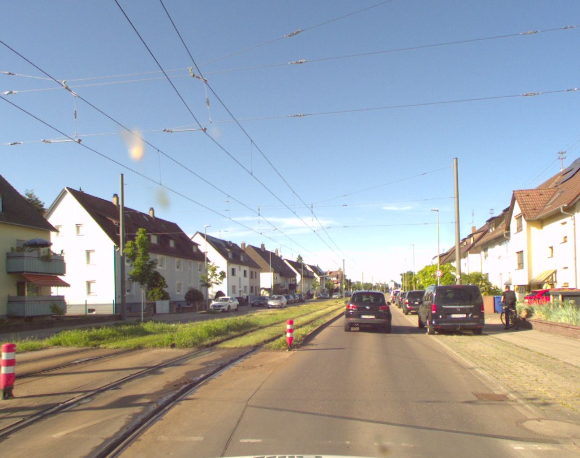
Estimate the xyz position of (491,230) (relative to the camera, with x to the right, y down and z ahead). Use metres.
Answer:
(21.71, 0.38, 47.68)

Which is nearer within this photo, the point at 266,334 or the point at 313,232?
the point at 266,334

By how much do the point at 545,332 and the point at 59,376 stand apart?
14.9 m

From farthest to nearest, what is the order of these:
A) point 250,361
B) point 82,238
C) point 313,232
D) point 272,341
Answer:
point 82,238 → point 313,232 → point 272,341 → point 250,361

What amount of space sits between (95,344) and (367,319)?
9.36 meters

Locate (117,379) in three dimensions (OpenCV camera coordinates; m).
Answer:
(-3.15, 2.71, 7.55)

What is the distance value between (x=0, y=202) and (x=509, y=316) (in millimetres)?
31310

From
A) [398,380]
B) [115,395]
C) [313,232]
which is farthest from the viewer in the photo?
[313,232]

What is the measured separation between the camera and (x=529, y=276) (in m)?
30.8

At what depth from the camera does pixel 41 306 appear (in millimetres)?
28276

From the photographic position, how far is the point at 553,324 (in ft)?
47.2

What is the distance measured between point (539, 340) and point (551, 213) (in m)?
18.4

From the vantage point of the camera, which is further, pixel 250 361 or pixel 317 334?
pixel 317 334

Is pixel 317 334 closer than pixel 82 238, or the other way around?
pixel 317 334

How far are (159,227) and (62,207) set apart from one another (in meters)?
15.5

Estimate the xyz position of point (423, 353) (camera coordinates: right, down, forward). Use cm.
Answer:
(354, 325, 1125)

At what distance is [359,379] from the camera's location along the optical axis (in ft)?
24.9

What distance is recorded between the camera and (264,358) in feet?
32.2

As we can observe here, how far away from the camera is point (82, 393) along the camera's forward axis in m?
6.41

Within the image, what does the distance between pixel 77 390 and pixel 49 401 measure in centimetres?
73

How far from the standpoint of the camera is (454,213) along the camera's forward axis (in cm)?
2859

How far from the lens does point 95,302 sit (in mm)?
38845

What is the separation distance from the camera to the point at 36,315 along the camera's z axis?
27863 mm
